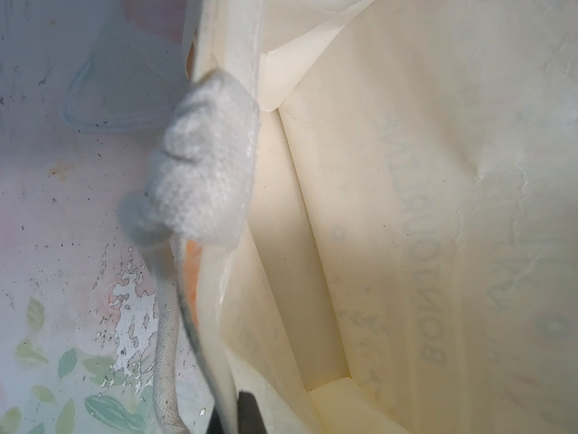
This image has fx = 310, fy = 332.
**Question:** How far away does point column 425, row 216 sit from the point where this was shot?
**Answer:** 24.1 centimeters, roughly.

**Question:** What's the z-distance of point column 566, row 88 from the camera?
**Answer:** Approximately 17.2 centimeters.

**Question:** Find out if point column 72, row 350 is farther than 40 centimeters from the camera
Write 1 for yes and 0 for no.
**Answer:** 0

**Question:** Next, the distance between point column 35, row 168 and point column 425, row 216.
**Answer:** Roughly 34.5 centimeters in a straight line.

